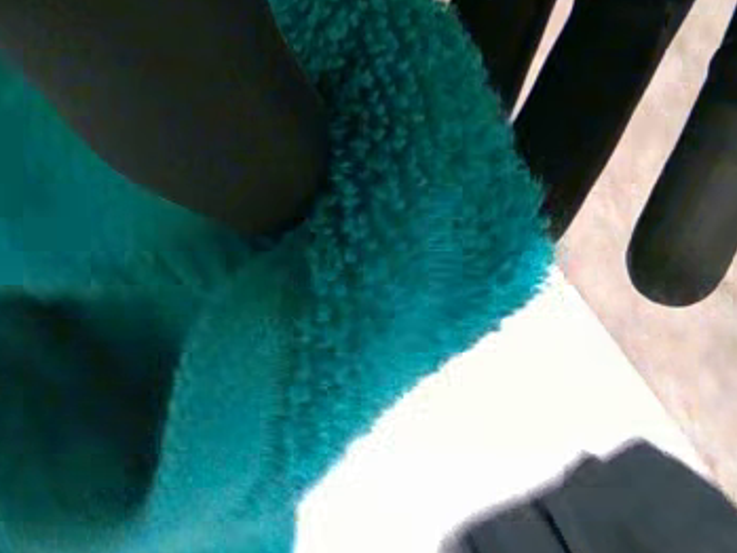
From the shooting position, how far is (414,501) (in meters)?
0.418

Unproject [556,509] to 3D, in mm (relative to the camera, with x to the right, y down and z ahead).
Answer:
(92, 114, 400)

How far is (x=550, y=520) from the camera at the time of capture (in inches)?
15.56

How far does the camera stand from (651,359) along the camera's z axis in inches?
28.17

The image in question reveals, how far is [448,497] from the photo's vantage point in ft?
1.439

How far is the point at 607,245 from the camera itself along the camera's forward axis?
2.317 feet

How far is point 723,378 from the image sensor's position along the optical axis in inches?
27.19

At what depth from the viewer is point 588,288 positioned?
72.5cm

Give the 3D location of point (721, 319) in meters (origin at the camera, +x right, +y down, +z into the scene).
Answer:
(0.295, 0.036, 0.678)

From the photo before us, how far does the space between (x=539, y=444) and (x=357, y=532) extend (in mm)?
191

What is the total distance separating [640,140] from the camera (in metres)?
0.670

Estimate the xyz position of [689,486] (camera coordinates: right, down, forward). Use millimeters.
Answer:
(184, 120, 465)

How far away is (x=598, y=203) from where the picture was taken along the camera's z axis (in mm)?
703

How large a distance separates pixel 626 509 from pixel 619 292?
0.314 m

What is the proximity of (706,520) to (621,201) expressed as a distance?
31.7cm
